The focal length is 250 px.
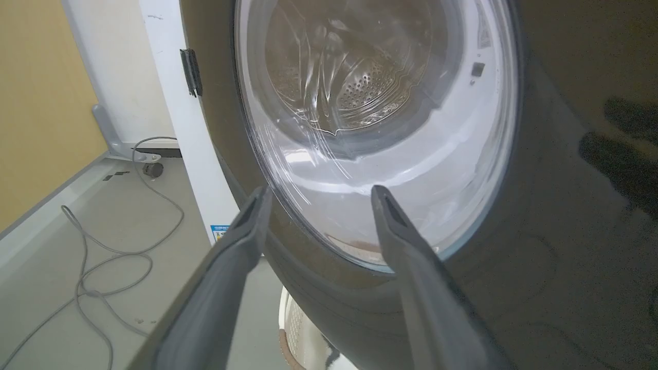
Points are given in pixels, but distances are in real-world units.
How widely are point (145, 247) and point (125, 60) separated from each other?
24.63 inches

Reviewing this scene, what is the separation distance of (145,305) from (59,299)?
213 mm

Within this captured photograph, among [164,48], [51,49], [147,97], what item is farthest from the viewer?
[147,97]

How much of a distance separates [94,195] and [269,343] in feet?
2.722

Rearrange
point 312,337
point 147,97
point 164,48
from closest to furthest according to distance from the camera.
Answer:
point 164,48 → point 312,337 → point 147,97

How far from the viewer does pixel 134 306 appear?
21.54 inches

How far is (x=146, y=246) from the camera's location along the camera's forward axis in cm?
68.1

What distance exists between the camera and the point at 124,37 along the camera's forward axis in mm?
772

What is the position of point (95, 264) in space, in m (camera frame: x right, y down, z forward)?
(-0.596, 0.223, 0.629)

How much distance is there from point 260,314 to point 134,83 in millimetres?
883

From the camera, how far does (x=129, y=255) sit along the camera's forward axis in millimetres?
658

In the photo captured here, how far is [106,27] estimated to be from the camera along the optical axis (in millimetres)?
750

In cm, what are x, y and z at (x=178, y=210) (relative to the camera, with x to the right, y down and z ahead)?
(-47.1, 10.3, 80.0)

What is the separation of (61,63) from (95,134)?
0.245 m

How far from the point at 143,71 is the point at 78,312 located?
73.8 centimetres

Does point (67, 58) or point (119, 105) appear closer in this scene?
point (67, 58)

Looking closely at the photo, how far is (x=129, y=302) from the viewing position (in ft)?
1.819

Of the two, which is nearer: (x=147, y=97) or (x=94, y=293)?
(x=94, y=293)

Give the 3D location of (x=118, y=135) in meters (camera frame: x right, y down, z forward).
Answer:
(-0.815, -0.170, 0.968)

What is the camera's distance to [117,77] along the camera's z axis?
84.5 centimetres

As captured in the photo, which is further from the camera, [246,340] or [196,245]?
[196,245]

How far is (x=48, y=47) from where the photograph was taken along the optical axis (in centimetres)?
67.0

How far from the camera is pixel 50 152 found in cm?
71.7
